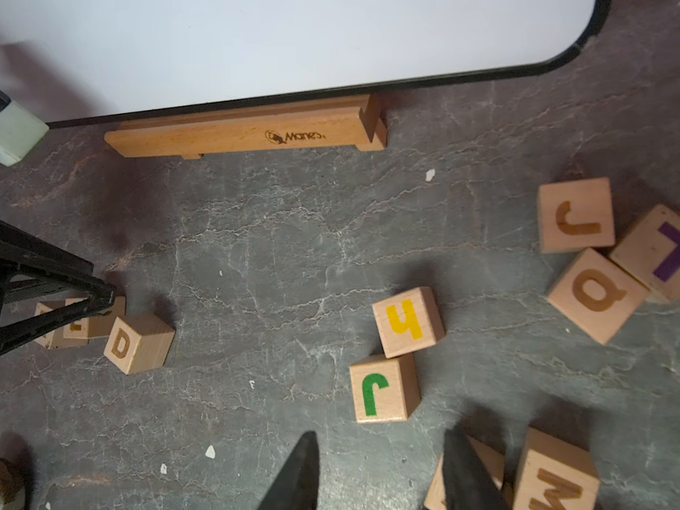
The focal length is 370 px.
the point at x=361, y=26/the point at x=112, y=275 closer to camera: The point at x=361, y=26
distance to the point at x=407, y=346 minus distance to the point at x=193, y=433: -9.9 centimetres
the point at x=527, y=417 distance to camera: 18.9 centimetres
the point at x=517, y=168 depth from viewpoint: 20.0 centimetres
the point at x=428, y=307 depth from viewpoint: 19.5 centimetres
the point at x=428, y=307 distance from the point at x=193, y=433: 20.8 centimetres
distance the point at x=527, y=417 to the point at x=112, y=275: 34.0 centimetres
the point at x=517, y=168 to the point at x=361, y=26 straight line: 11.0 centimetres
